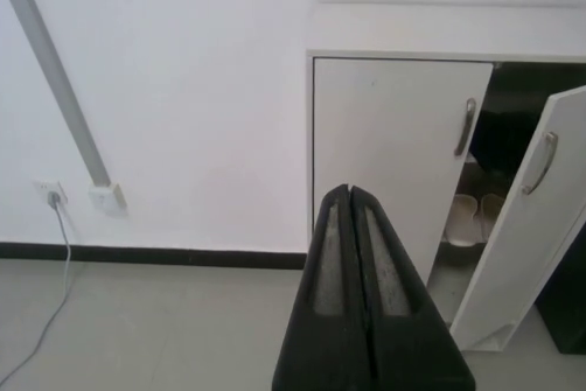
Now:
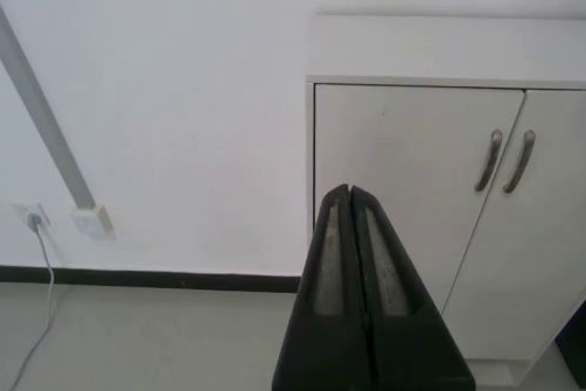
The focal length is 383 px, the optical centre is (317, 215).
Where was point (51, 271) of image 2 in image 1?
[69, 248]
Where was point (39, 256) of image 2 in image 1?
[57, 233]
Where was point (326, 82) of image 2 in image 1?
[324, 56]
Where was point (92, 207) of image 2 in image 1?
[108, 185]
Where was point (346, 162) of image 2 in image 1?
[341, 129]
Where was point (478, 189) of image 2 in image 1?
[456, 154]
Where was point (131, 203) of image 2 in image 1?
[144, 181]
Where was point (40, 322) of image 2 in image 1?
[57, 295]
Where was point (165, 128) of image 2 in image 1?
[177, 110]
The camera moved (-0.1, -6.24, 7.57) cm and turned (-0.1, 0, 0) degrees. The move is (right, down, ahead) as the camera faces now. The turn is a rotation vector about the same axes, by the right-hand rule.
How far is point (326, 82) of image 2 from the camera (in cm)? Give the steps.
Same point in image 1: (324, 56)
Lens distortion: small
Without the rotation = (324, 56) rotated by (0.1, 0, 0) degrees = (324, 55)
Shift in y = 55 - 82 = -27 px
Pixels from centre = 55 - 215 = -160 px
Depth = (focal length * move down - pixels from centre * move ahead) / shift = (383 * (-6.24) - (-160) * 7.57) / (-27) = (-2389.92 - (-1211.2)) / (-27) = -1178.72 / (-27) = 43.7 cm
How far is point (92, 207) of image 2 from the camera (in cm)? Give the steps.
Same point in image 1: (108, 185)
Lens distortion: small
Without the rotation = (108, 185) rotated by (0.1, 0, 0) degrees = (108, 184)
Shift in y = 184 - 207 = -23 px
Pixels from centre = 184 - 215 = -31 px
Depth = (focal length * move down - pixels from centre * move ahead) / shift = (383 * (-6.24) - (-31) * 7.57) / (-23) = (-2389.92 - (-234.67)) / (-23) = -2155.25 / (-23) = 93.7 cm
